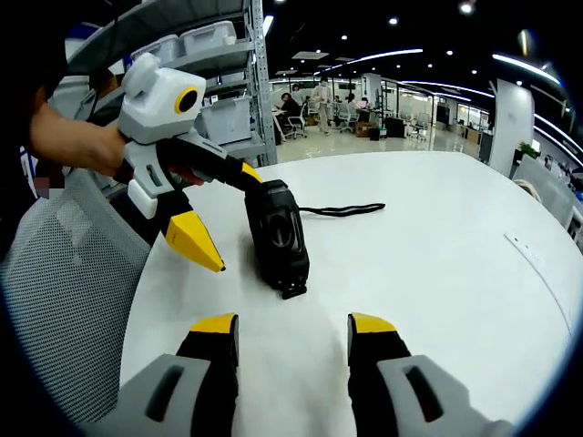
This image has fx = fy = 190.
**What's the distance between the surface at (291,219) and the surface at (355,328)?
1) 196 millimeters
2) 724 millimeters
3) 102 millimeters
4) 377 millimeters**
3

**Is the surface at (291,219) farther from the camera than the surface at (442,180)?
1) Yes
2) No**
2

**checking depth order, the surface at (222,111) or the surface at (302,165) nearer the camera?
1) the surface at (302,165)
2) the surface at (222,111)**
1

